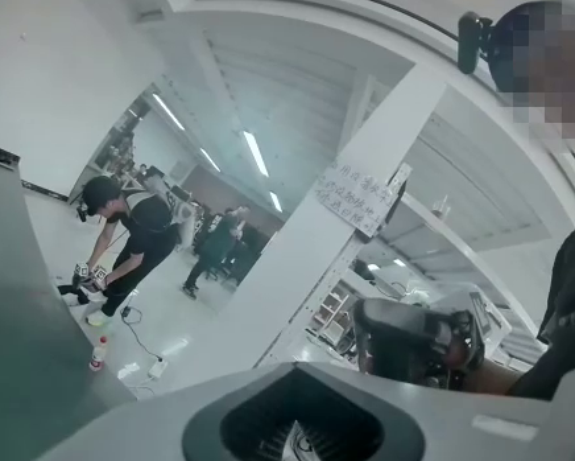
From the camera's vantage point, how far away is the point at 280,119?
272.8 cm

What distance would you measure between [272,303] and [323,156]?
263.6cm

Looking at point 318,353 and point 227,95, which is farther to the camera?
point 227,95

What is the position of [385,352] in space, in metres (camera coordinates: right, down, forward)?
(0.093, 0.110, 0.152)

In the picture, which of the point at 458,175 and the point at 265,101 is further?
the point at 265,101

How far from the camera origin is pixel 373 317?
0.153m

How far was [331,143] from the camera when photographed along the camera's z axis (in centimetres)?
249.6

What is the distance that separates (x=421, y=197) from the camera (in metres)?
2.119

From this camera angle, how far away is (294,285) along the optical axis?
661 millimetres

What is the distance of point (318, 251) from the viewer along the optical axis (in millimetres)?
684

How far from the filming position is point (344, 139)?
1.995 m

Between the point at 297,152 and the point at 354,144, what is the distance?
2628mm

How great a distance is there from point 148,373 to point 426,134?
2.976m

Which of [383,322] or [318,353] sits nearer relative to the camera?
[383,322]

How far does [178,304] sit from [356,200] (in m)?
2.675

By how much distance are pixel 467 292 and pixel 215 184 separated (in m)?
5.387

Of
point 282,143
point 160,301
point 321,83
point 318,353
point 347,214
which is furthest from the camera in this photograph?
point 282,143

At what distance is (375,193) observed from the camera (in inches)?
28.08

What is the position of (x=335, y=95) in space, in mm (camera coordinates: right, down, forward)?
(465, -1348, 1822)

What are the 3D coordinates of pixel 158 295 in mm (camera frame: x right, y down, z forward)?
(-1725, 808, 2280)

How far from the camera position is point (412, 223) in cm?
92.3

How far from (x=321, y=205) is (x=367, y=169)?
0.774 feet

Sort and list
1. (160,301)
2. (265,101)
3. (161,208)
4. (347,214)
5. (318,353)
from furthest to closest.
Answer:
(265,101) → (160,301) → (161,208) → (318,353) → (347,214)
